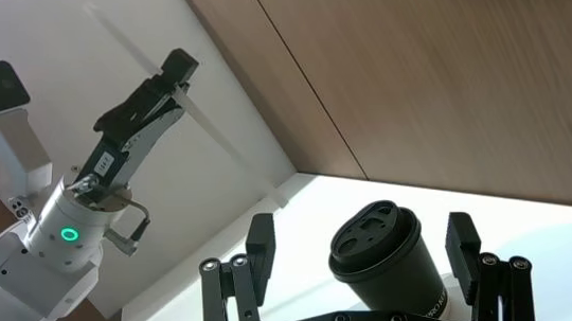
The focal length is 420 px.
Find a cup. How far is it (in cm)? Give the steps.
Location: (391, 255)
Edge pixels: (344, 283), (428, 251)
Span in pixels = √((428 − 344)² + (283 − 251)²) = 90 px
Actual span ≈ 7.8 cm
Depth = focal length × actual span ÷ span in pixels = 420 × 7.8 ÷ 90 = 36.4 cm
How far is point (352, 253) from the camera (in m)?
0.349
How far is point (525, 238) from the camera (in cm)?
41.4
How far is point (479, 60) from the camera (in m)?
0.400
